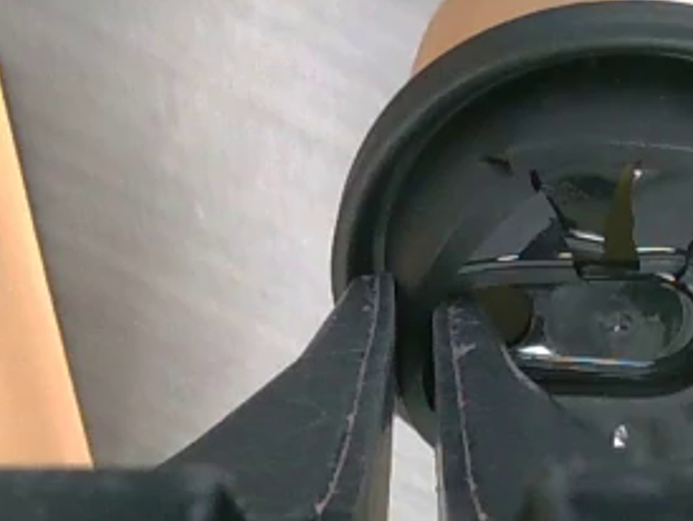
**Question:** Distance of the spot at (309,26) relative to the spot at (125,324)? Report lengths in centimeters.
**Answer:** 14.4 cm

**Question:** Measured from the camera, is the spot at (428,332) farther than the spot at (3,213)?
**Answer:** no

**Question:** Estimate how far from the lens the spot at (309,26) is. Report lengths in centimeters.
**Answer:** About 37.5 cm from the camera.

**Question:** What's the distance from my viewpoint to the spot at (69,254)? Report lengths in centimeters.
**Answer:** Close to 40.6 cm.

